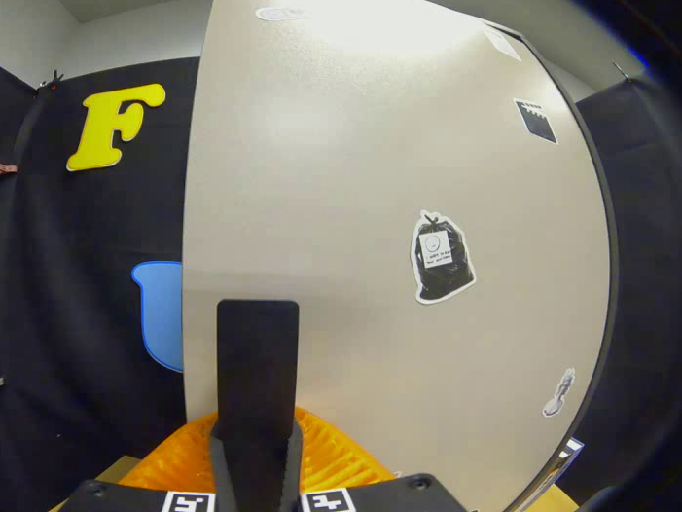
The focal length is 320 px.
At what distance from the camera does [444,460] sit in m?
0.17

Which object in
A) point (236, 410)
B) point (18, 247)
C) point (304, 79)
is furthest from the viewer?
point (18, 247)

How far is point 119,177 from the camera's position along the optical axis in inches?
21.89

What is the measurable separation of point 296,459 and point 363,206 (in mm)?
138

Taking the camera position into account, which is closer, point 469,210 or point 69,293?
point 469,210

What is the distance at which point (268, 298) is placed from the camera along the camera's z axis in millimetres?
147

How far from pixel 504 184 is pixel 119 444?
0.95 meters

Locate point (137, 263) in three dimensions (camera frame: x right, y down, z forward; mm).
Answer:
(-431, 15, 564)

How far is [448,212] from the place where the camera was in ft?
0.58

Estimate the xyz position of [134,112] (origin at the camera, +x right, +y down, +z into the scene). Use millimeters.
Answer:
(-461, -410, 553)

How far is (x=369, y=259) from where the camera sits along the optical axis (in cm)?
16.4

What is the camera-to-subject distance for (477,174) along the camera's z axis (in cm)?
18.7

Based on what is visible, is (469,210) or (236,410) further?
(469,210)

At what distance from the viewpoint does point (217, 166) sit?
0.502 feet

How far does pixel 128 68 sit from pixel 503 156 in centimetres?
89.9

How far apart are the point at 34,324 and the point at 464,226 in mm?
844

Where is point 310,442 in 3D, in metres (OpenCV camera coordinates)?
(-0.006, 0.083, 0.103)

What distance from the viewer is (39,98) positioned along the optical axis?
0.45 m

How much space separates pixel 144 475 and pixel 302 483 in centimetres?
5.2

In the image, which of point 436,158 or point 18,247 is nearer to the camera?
point 436,158

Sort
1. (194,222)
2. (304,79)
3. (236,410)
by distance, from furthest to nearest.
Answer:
(304,79)
(194,222)
(236,410)

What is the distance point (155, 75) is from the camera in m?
0.57
